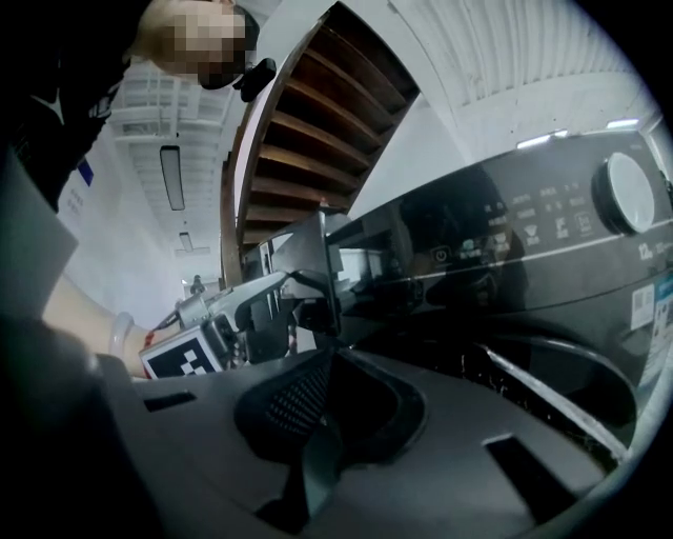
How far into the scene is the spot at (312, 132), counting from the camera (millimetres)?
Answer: Close to 1083mm.
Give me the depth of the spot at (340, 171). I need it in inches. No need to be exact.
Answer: 63in, roughly.
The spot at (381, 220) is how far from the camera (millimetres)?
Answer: Looks like 181mm.
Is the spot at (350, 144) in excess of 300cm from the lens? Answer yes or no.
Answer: No
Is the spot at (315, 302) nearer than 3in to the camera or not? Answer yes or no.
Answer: No
